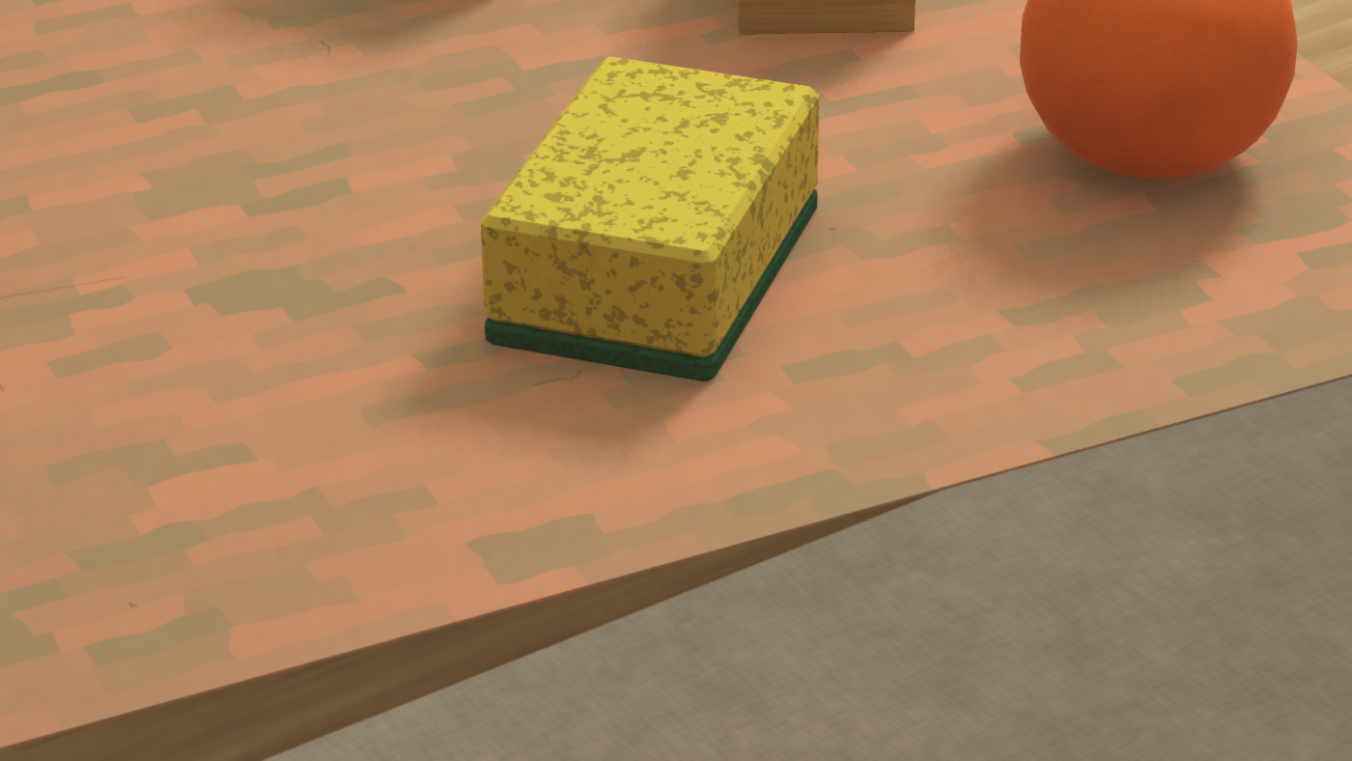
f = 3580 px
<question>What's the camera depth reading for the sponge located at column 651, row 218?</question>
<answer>0.820 m</answer>
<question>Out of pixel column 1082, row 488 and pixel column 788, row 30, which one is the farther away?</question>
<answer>Pixel column 1082, row 488</answer>
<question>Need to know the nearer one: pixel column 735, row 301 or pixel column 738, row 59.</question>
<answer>Pixel column 735, row 301</answer>
